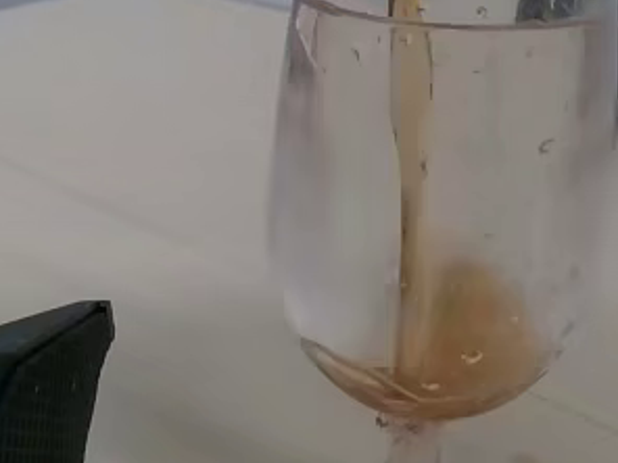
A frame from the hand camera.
### Point (84, 313) and point (197, 247): how much farther off is the second one in inches?
Approx. 12.9 inches.

### Which is nearer to the camera, would you say: point (541, 447) or point (512, 361)?
Point (512, 361).

### Measured from the camera, is point (61, 284) farther than point (3, 165)? Return a boolean.
False

### Give the depth of point (72, 349) relative to the camera. In inches, please.
Approx. 3.5 inches.

